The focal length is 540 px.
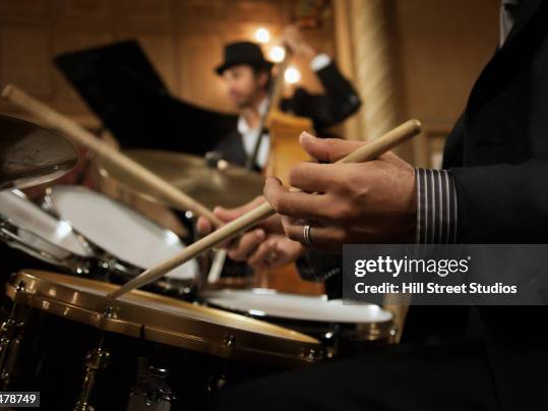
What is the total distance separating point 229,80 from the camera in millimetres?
3130

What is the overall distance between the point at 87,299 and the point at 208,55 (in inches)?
146

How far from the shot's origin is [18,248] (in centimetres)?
88

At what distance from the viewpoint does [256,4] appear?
4.26m

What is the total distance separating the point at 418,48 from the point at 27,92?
2.69 meters

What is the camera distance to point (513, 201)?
471 millimetres

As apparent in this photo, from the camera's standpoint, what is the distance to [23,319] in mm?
703

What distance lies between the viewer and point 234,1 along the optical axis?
4.26m

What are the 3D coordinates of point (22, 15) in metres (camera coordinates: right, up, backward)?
(-1.80, 1.36, -3.92)

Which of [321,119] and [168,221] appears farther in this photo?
[168,221]

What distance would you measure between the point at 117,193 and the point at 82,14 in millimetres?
1376

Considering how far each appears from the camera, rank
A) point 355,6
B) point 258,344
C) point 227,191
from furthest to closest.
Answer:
point 355,6 > point 227,191 > point 258,344

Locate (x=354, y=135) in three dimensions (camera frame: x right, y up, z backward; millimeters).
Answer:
(558, 484, -3744)

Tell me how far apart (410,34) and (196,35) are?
1.66 m

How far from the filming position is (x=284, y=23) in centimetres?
425

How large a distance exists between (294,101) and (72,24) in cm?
195

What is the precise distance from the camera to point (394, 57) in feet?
10.8

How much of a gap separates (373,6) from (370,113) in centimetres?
65

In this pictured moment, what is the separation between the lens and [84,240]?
41.0 inches

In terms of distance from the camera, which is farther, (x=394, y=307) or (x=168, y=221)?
(x=168, y=221)

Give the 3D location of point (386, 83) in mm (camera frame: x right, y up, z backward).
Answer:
(664, 715, -3165)

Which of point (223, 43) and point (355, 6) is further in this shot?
point (223, 43)

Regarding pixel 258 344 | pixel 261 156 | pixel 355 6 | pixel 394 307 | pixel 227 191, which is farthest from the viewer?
pixel 355 6
